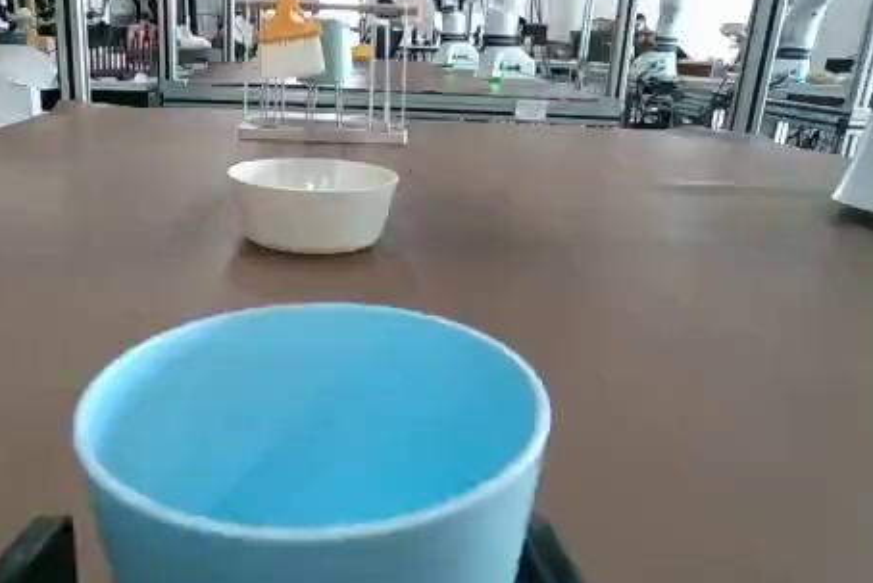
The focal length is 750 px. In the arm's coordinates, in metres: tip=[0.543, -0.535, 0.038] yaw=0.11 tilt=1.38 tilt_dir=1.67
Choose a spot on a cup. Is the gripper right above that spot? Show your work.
Cup: pixel (312, 489)
Going straight down, the gripper lands at: (298, 537)
Offset right in the picture ~ 0.002 m
Offset up in the picture ~ 0.007 m
Picture right, in the arm's axes = (cos(yaw), sin(yaw)) = (cos(0.11), sin(0.11)) = (0.994, 0.110)
Picture up, in the arm's axes = (-sin(yaw), cos(yaw)) = (-0.110, 0.994)
Move = offset right * picture right + offset up * picture up = 0.002 * (0.994, 0.110) + 0.007 * (-0.110, 0.994) = (0.001, 0.007) m
Target = tip + move = (0.543, -0.535) + (0.001, 0.007) = (0.544, -0.528) m
Distance to move = sqrt(0.001**2 + 0.007**2) = 0.007 m
Lined up (within 0.02 m)? 0.007 < 0.02, so yes
